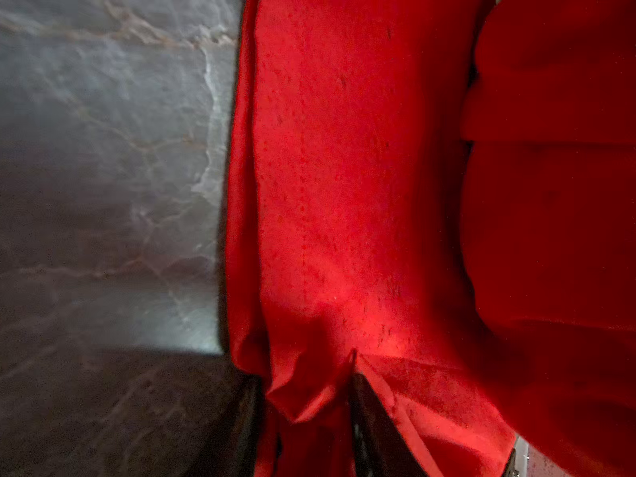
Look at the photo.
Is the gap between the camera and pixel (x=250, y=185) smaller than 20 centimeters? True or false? True
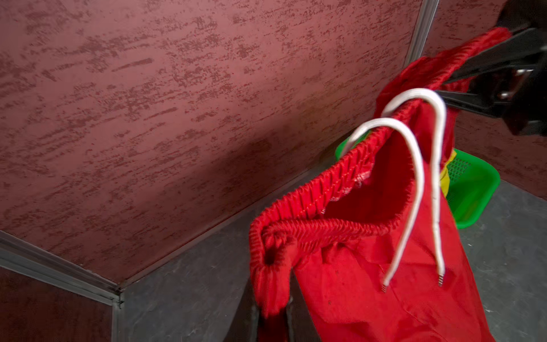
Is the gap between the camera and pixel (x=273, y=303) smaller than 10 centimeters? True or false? True
